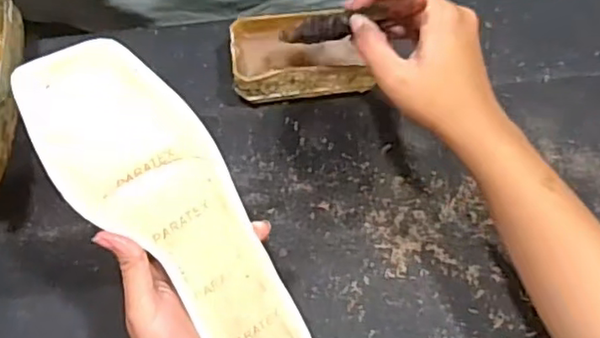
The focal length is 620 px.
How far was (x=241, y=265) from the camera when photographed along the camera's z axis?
379 millimetres

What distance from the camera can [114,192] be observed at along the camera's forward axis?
13.95 inches

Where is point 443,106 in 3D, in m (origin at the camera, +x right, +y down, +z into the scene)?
(0.088, -0.039, 0.392)

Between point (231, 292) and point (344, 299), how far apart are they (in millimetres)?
126

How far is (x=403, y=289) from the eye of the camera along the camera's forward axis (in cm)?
47.9

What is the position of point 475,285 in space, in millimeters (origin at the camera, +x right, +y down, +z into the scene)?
(132, 88, 481)

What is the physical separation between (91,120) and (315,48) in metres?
0.250

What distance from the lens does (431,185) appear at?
538mm

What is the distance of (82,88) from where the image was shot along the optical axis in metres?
0.354

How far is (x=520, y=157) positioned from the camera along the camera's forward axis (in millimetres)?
387

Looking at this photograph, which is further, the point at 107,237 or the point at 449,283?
the point at 449,283

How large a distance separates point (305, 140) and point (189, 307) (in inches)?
8.60

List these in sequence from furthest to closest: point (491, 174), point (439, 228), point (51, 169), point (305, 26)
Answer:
point (439, 228) > point (305, 26) > point (491, 174) > point (51, 169)

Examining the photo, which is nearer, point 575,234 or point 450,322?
point 575,234

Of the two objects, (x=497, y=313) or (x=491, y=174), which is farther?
(x=497, y=313)

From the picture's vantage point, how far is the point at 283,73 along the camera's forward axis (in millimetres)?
507

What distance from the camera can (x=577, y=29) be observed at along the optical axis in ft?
1.894

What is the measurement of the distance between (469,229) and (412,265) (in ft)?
0.200

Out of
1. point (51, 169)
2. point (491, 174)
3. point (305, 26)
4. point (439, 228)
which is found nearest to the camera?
point (51, 169)

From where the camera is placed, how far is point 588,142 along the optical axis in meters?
0.566

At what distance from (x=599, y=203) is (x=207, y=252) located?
33.9 centimetres

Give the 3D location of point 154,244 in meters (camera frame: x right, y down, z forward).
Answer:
(-0.086, 0.045, 0.361)

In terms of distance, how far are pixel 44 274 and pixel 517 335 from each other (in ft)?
1.204
